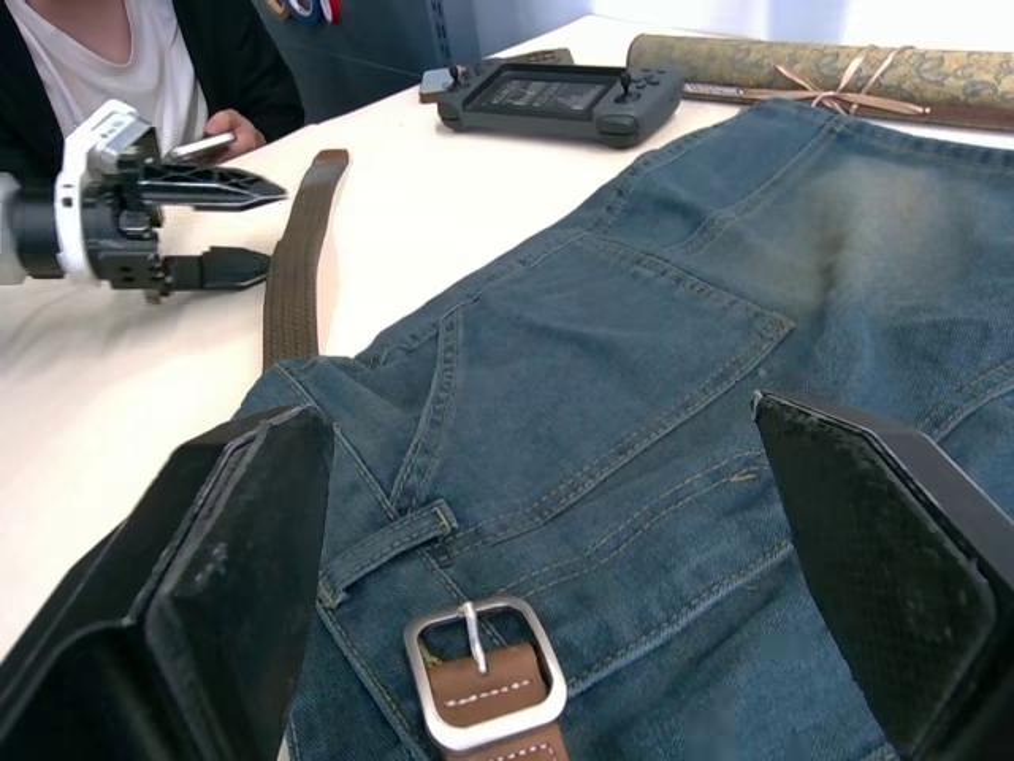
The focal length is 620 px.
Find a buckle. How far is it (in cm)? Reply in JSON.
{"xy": [452, 738], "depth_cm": 16.6}
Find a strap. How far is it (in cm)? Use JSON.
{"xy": [469, 698], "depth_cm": 17.6}
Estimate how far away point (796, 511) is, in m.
0.090
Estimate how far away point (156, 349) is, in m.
0.380
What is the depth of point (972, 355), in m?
0.252
